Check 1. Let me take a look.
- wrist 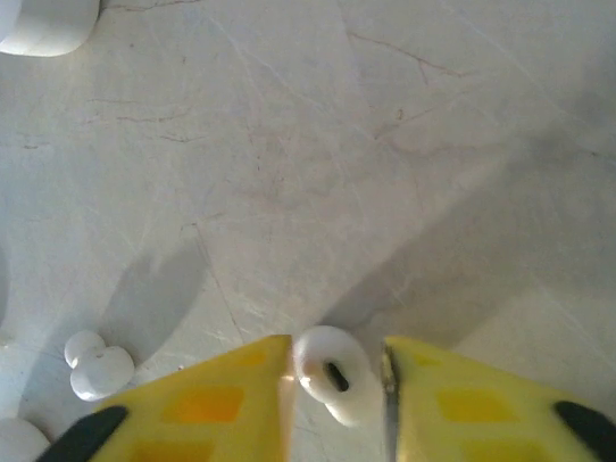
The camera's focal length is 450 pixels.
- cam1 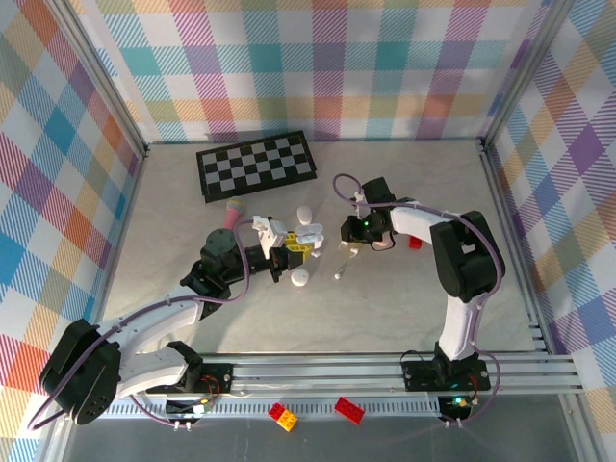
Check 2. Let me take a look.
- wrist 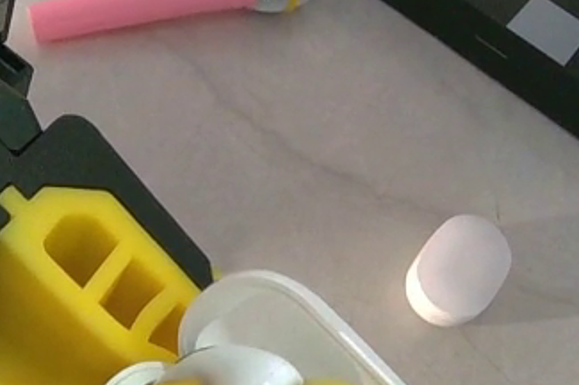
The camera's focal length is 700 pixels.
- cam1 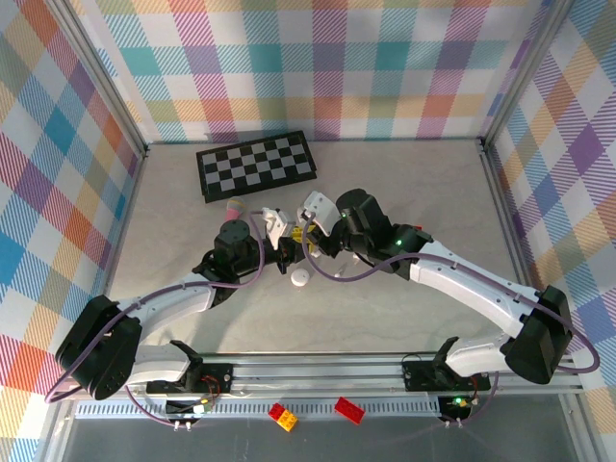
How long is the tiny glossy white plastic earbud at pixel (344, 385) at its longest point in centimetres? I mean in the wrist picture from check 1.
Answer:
Looks like 2.6 centimeters.
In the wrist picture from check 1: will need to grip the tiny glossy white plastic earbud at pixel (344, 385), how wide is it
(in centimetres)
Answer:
Close to 1.6 centimeters.
